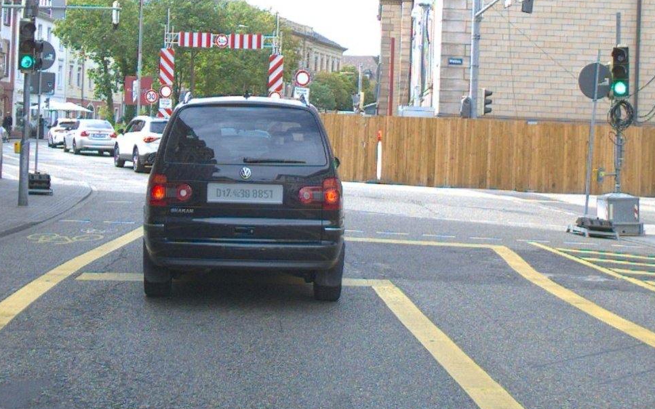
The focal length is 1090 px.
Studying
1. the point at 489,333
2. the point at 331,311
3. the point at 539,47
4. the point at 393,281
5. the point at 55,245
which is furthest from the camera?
the point at 539,47

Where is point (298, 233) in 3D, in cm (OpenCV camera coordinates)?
(-23, 22, 881)

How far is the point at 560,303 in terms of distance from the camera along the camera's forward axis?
10.3 meters

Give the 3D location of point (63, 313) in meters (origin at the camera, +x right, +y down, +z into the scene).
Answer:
(-2.08, 0.82, 8.58)

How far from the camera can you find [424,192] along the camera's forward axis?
28.3 meters

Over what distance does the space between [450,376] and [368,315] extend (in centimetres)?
218

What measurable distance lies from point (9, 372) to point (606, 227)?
535 inches

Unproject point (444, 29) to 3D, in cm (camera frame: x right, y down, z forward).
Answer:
(407, -582, 3824)

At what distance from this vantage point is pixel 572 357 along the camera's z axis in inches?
306

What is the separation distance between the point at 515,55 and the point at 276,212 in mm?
30721

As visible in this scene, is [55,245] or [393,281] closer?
[393,281]

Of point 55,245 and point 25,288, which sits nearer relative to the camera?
point 25,288

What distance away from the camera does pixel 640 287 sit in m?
11.8

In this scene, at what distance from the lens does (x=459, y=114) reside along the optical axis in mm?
38330

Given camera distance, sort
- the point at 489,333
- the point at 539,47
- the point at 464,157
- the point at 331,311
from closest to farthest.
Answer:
1. the point at 489,333
2. the point at 331,311
3. the point at 464,157
4. the point at 539,47

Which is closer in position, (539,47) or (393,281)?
(393,281)

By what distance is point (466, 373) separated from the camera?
6.99 metres

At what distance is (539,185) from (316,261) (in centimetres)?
2532

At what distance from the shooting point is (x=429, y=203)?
25.1m

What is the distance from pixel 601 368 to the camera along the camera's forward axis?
24.3 ft

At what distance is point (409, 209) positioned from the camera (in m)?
22.6

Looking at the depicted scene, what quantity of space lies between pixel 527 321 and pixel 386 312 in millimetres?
1162

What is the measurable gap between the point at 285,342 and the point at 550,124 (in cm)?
2669
